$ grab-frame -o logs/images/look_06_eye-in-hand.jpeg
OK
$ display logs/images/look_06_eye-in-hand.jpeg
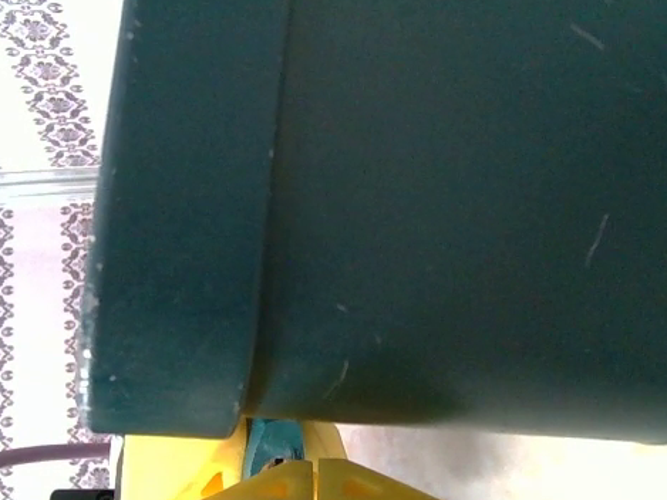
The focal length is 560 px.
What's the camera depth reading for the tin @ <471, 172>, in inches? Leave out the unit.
2.9

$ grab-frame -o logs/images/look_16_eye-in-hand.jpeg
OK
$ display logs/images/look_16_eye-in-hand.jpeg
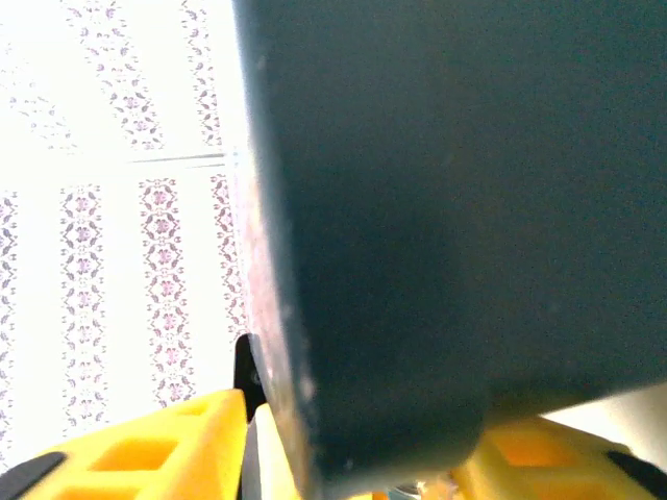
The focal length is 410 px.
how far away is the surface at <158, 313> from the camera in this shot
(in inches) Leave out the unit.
28.2

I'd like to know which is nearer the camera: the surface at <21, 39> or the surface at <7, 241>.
surface at <21, 39>

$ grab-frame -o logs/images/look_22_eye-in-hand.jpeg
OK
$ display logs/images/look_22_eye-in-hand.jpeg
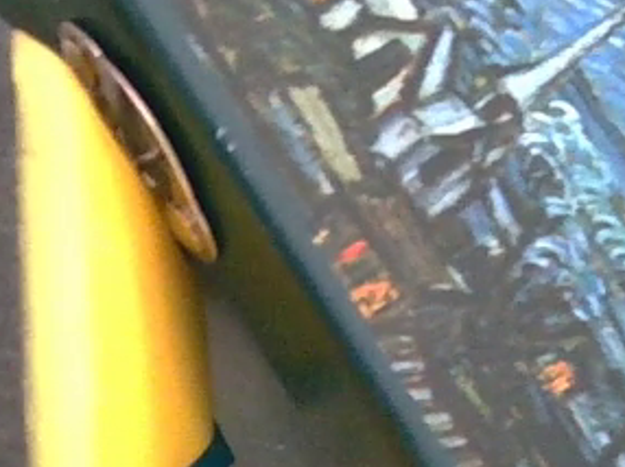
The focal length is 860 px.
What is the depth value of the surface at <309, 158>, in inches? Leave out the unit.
2.6

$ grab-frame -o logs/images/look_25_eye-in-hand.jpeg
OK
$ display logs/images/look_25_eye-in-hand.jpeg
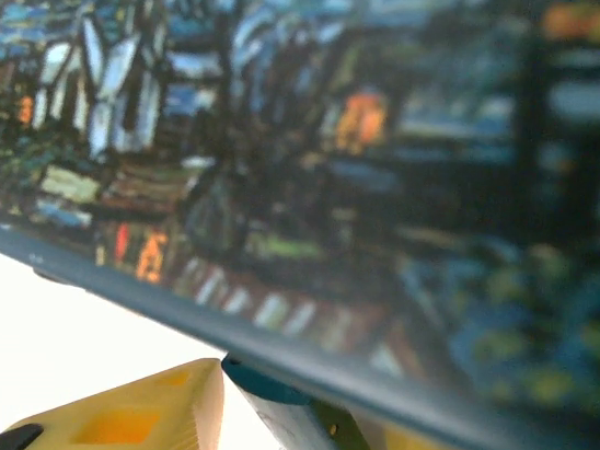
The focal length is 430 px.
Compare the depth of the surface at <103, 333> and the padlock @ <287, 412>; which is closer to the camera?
padlock @ <287, 412>

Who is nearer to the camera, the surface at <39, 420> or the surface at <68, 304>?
surface at <39, 420>

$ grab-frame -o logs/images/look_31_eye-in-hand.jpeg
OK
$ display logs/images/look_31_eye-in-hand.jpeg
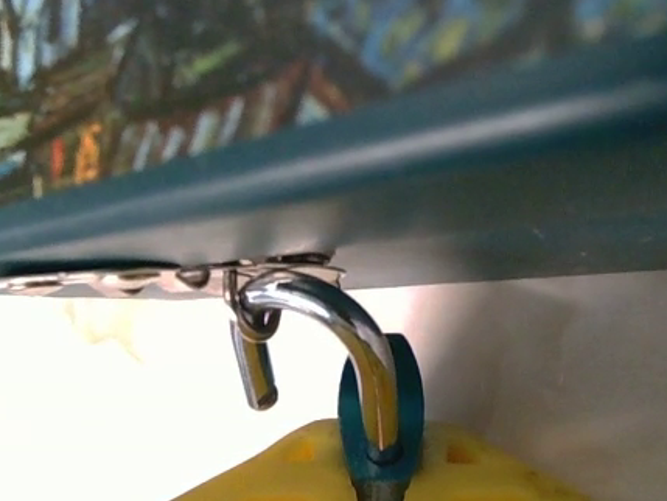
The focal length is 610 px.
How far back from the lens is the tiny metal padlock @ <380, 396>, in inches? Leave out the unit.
2.8

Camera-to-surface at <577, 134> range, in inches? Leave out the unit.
1.4

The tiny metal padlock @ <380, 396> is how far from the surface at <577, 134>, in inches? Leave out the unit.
1.7

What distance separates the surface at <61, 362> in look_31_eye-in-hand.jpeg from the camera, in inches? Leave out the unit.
7.3

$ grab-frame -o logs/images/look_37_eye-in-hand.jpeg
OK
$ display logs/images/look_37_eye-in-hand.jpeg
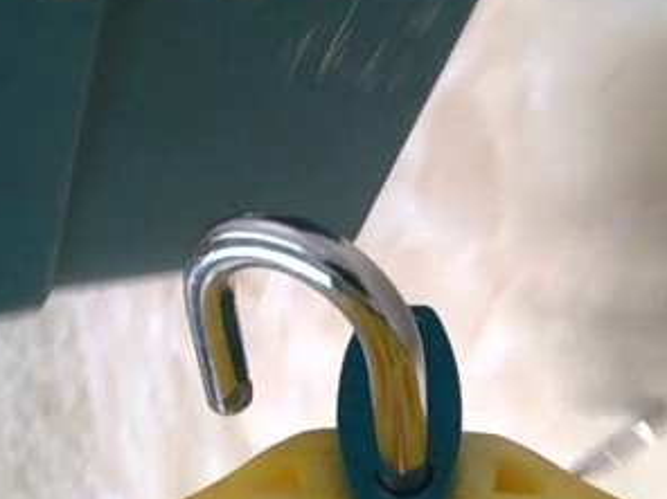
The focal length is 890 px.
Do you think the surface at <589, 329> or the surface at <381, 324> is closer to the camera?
surface at <381, 324>

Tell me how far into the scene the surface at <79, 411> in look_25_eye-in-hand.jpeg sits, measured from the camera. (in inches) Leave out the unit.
2.7

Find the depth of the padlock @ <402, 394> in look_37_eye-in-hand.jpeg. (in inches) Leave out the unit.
3.0

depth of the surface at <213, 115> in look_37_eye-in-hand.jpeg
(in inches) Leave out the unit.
5.2

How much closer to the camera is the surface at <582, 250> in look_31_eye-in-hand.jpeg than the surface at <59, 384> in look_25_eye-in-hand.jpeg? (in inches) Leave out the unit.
3.7

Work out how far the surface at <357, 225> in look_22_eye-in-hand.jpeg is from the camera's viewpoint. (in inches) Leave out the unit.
2.6

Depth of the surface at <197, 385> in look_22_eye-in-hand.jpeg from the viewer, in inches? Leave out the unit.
2.9

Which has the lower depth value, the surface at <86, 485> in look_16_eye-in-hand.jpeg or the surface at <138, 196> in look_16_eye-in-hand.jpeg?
surface at <86, 485> in look_16_eye-in-hand.jpeg

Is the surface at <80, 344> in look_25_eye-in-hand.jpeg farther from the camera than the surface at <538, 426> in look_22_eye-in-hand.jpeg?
Yes.

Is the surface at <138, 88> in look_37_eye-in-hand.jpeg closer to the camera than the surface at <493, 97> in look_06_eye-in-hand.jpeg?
No.

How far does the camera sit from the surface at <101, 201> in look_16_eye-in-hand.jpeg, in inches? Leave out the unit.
29.7

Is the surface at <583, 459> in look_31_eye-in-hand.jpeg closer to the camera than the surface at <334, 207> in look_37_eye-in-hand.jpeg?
Yes.

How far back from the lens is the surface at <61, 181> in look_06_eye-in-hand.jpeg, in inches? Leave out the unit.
32.1

